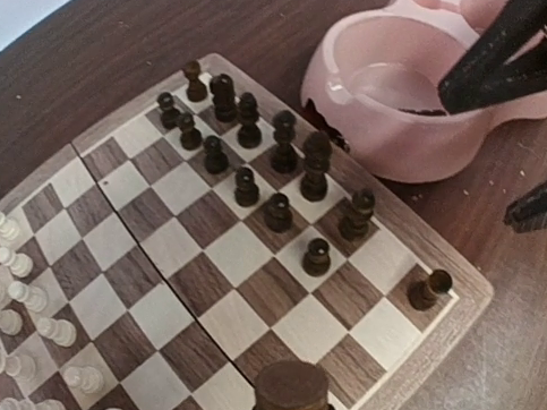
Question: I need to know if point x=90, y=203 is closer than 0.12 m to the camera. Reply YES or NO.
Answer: NO

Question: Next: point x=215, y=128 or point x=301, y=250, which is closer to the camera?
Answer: point x=301, y=250

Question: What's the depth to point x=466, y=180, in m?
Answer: 0.269

